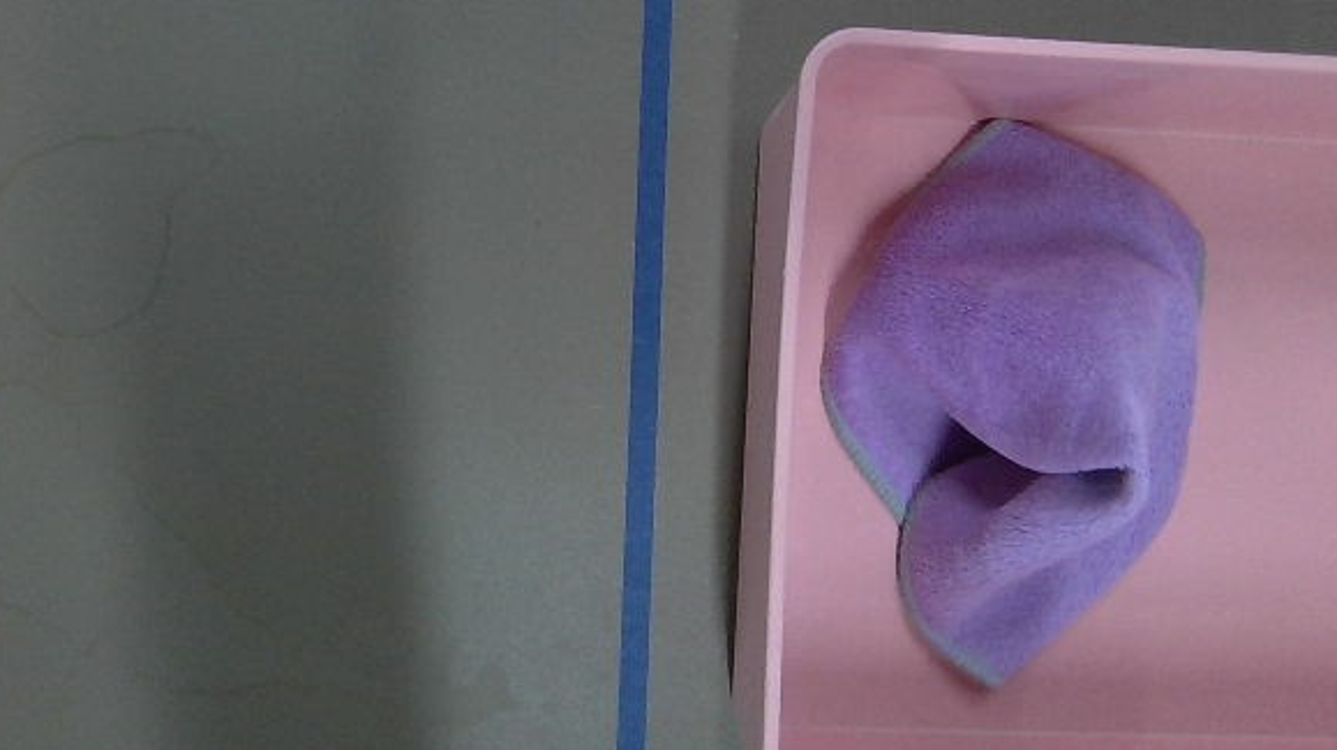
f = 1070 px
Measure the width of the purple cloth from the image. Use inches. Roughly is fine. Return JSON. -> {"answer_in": 5}
